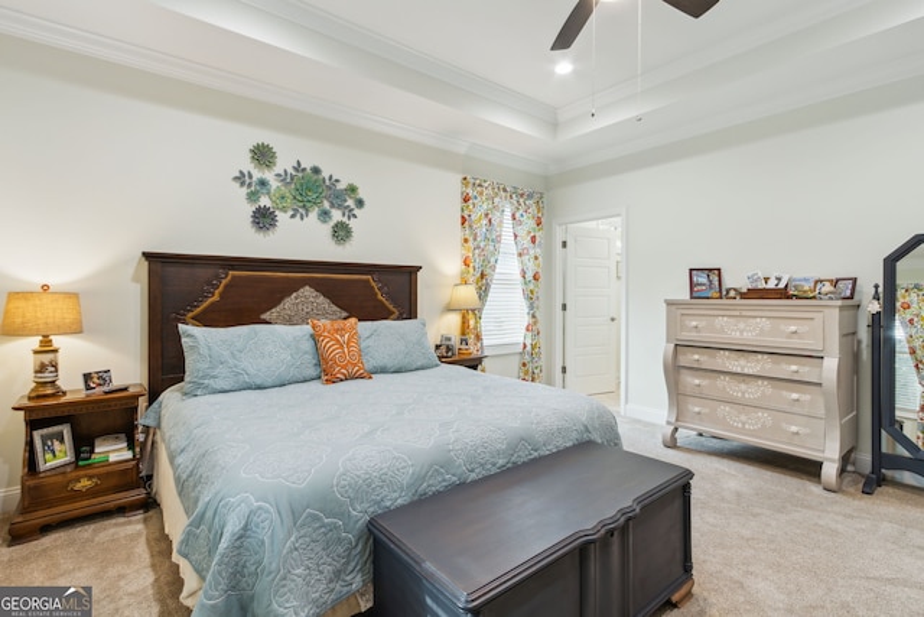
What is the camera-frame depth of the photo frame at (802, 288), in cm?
320.7
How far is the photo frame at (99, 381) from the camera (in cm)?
253.7
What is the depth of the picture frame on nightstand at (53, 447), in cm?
237.1
